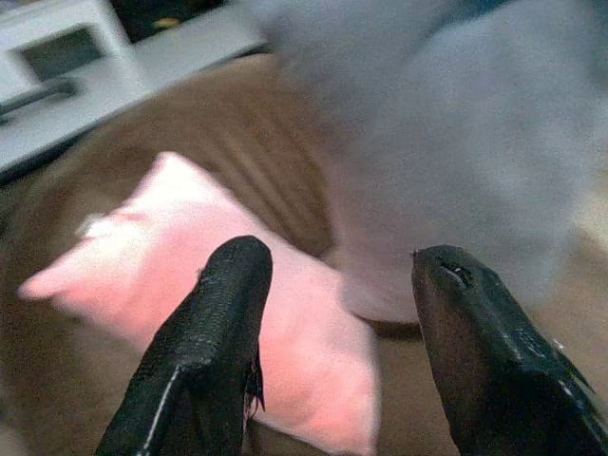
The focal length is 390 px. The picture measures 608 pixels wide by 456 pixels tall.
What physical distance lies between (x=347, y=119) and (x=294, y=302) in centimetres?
26.3

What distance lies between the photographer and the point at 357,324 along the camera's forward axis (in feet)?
1.762

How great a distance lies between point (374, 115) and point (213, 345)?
24.3 centimetres

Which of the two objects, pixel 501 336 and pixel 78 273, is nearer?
pixel 501 336

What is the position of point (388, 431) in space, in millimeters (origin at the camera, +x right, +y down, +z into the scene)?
(99, 247, 472)

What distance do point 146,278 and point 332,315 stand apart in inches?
9.30

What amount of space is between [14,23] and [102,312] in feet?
3.614

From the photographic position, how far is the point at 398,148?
0.287 m

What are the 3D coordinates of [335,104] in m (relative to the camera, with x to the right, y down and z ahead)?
(0.021, -0.089, 0.278)

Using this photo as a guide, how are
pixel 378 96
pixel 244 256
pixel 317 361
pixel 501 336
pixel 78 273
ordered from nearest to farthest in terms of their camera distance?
pixel 501 336, pixel 244 256, pixel 378 96, pixel 78 273, pixel 317 361

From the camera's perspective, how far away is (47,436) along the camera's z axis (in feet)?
1.199

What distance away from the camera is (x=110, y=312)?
0.376m

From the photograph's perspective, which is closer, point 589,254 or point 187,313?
point 187,313

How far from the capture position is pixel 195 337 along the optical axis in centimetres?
6.2

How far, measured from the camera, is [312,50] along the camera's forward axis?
0.848ft

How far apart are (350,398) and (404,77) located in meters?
0.375

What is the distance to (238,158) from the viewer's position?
0.646 m

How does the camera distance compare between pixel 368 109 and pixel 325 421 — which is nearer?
pixel 368 109

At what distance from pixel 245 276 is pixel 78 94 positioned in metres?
0.996

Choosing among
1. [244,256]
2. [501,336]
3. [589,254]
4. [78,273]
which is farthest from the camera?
[589,254]

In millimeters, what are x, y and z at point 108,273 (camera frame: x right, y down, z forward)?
(-192, 43, 376)

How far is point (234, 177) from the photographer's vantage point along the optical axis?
2.101ft

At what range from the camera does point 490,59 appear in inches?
9.56
